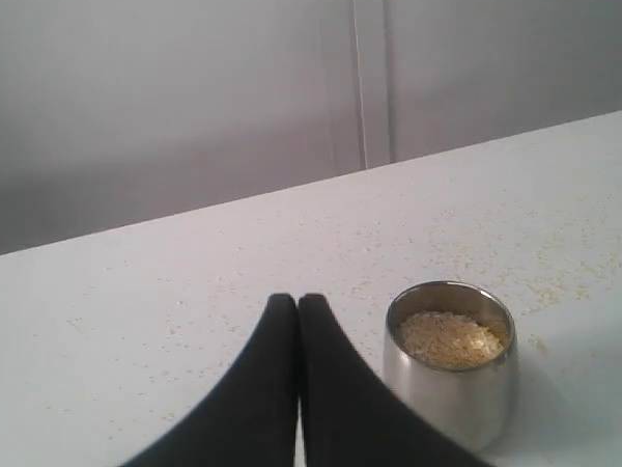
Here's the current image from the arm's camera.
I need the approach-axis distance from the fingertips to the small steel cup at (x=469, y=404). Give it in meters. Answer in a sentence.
Along the gripper's pointing direction, the small steel cup at (x=469, y=404) lies ahead of the fingertips by 0.104 meters.
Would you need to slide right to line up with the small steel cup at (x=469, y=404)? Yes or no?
Yes.
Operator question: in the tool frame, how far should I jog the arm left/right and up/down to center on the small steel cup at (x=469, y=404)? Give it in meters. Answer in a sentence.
To line the gripper up with the small steel cup at (x=469, y=404) in its own frame, it should move 0.088 meters right and 0.116 meters down.
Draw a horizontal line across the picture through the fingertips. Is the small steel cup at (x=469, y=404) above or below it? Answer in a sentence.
The small steel cup at (x=469, y=404) appears below the fingertips in the picture.
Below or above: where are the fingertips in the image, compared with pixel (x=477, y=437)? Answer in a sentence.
In the image, the fingertips are above pixel (x=477, y=437).
